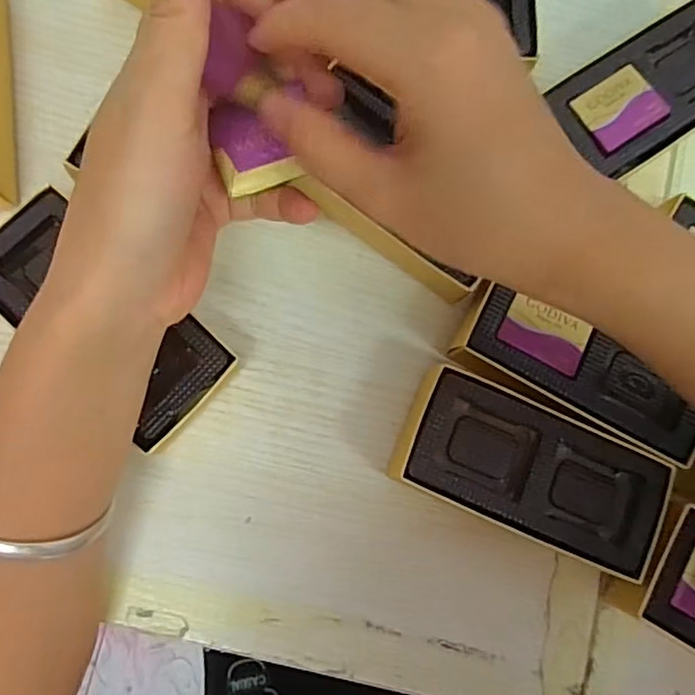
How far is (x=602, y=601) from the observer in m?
0.29

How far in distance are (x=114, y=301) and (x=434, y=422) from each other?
14.5 cm

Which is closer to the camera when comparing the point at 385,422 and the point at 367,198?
the point at 367,198

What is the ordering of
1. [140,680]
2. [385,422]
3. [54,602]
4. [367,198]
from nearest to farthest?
[367,198]
[54,602]
[385,422]
[140,680]

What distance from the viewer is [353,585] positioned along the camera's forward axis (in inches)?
11.08

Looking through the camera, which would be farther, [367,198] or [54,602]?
[54,602]

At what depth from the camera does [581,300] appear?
0.649ft

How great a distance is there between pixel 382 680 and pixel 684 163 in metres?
0.31

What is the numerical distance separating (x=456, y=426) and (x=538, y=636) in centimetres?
10.9

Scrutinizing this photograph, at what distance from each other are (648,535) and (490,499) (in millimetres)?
69

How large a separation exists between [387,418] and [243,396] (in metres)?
0.07

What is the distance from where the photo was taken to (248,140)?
218mm

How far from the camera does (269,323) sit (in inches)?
11.66

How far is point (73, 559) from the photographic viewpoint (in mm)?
221

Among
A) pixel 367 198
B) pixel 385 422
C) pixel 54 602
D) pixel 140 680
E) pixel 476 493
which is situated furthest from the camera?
pixel 140 680

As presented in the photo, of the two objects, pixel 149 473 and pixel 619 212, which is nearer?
pixel 619 212

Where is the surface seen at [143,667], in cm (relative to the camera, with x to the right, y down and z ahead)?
(-32.4, 50.6, 93.5)

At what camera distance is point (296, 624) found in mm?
275

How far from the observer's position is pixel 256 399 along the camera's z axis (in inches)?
11.35

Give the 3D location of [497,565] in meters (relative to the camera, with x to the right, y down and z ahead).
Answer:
(0.071, 0.105, 0.291)

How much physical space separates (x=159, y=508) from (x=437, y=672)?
14.8 cm

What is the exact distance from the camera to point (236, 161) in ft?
0.72

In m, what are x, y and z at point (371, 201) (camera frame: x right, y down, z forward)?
(0.007, -0.044, 0.189)
